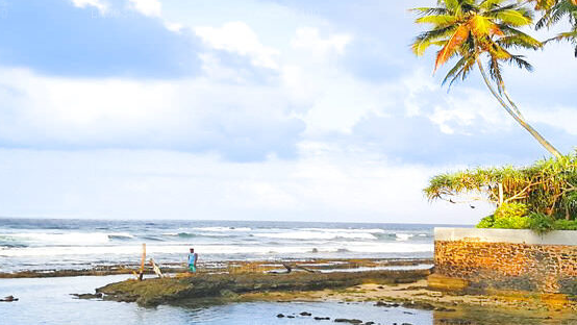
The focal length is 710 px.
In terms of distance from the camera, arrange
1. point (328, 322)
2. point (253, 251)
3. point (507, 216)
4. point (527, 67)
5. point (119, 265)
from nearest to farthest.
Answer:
point (328, 322) < point (507, 216) < point (527, 67) < point (119, 265) < point (253, 251)

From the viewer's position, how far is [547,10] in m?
22.2

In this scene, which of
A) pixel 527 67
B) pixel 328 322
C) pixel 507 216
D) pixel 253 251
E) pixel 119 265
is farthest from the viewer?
pixel 253 251

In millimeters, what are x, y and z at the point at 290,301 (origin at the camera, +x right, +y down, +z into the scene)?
(100, 4075, 20938)

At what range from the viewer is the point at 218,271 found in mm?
28418

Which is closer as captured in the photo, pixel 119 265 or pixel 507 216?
pixel 507 216

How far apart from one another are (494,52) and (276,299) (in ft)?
36.4

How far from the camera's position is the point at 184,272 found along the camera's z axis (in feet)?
92.0

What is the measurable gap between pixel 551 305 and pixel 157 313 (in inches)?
390

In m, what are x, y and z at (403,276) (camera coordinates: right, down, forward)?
(4.33, 4.27, 26.20)

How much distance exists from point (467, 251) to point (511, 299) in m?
2.78

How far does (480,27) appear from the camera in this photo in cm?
2308

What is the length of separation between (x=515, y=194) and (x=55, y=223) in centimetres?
7080

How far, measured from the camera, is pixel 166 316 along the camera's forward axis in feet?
59.3

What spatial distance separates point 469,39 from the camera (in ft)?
79.1

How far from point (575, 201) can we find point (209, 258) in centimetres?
2313

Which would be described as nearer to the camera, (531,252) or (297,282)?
(531,252)

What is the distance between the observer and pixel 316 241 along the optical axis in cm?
6301

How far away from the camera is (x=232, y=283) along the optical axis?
23749 mm

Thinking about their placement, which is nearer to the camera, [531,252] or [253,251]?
[531,252]

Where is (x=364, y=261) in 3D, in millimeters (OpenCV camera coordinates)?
(3914, 5083, 36033)

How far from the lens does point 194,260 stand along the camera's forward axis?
84.9 ft

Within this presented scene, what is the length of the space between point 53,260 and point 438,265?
74.2 ft
